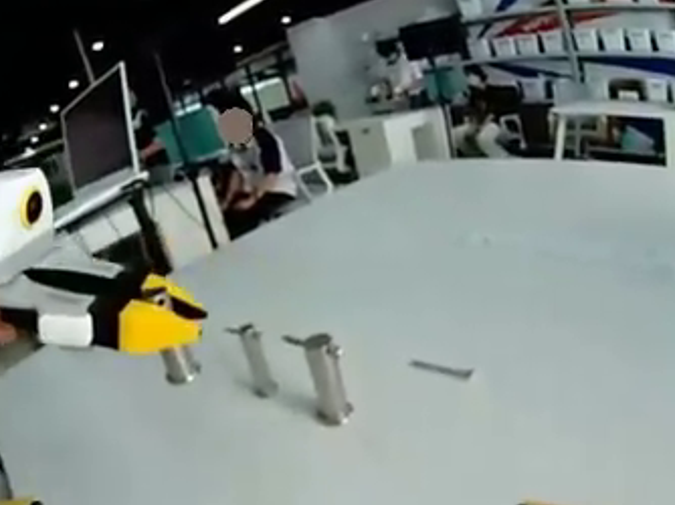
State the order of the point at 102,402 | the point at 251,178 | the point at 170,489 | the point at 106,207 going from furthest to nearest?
1. the point at 251,178
2. the point at 106,207
3. the point at 102,402
4. the point at 170,489

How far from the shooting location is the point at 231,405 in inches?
12.89

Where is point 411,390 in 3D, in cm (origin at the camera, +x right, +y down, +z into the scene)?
(5.7, 10.0, 30.4)

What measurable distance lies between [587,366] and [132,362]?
0.452 m

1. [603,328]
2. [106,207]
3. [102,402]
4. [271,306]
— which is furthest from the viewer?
[106,207]

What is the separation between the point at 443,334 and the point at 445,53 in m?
4.045

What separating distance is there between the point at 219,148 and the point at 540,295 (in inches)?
72.88

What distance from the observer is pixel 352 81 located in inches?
223.10

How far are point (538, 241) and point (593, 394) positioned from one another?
30.1 centimetres

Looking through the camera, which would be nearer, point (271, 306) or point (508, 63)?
point (271, 306)

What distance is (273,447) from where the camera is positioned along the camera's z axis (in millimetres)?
271

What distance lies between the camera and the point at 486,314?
0.386 m

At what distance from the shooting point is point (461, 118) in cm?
410.4

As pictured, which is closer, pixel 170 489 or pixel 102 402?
pixel 170 489

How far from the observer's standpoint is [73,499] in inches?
9.22

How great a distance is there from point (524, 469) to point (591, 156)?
4708mm

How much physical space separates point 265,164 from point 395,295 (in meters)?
2.240

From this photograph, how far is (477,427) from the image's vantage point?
0.255 m

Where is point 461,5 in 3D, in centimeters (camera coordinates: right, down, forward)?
(171.5, -320.0, 470.8)

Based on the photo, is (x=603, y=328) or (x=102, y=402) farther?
(x=102, y=402)

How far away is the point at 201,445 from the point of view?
28.4 centimetres

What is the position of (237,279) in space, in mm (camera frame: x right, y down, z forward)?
(-145, 39, 614)

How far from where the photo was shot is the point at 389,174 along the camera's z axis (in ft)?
3.678
